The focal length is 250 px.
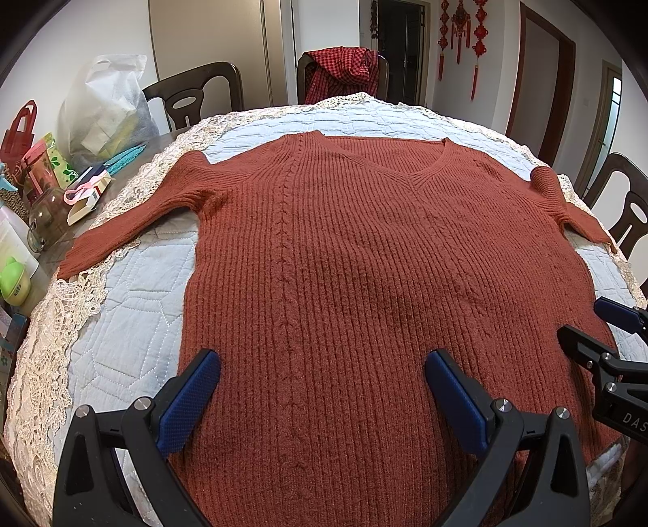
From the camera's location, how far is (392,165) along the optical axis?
0.24 meters

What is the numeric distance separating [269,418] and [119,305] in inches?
5.34

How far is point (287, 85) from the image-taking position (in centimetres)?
83.4

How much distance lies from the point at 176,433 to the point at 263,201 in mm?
167

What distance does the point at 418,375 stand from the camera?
100 mm

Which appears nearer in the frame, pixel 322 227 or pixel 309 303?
pixel 309 303

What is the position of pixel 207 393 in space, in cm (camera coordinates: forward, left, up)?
(8.9, 4.8, -4.8)

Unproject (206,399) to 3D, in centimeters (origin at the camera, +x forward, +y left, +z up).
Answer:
(8.9, 4.8, -5.1)

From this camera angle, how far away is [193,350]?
0.11 m

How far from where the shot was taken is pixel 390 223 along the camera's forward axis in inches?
6.53

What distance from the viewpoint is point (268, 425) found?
86 mm

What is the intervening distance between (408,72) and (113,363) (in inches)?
163.33

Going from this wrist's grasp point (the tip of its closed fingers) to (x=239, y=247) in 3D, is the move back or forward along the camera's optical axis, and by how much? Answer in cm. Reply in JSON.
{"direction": "forward", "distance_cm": 2.1}

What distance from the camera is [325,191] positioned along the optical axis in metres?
0.20

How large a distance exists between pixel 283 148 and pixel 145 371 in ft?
0.87

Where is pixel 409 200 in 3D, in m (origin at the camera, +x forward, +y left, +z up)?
(0.189, -0.073, 0.064)

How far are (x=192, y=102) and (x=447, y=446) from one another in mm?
940

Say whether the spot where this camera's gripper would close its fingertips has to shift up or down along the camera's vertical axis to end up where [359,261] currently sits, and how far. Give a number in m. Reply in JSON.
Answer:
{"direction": "up", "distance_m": 0.045}

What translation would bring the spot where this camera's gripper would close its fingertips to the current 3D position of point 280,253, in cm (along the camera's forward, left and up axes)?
(1.6, 2.3, 5.0)

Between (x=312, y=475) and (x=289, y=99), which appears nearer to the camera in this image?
(x=312, y=475)

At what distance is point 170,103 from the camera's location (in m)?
0.55

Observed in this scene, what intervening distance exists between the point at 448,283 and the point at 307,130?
1.043 feet

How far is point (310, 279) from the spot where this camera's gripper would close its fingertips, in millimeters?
35

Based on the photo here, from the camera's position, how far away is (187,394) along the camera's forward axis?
0.07 m

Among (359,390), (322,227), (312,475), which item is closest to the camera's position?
(312,475)

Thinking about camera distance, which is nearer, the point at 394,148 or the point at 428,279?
the point at 428,279

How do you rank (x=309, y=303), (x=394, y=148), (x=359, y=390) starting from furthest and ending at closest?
(x=394, y=148) → (x=309, y=303) → (x=359, y=390)
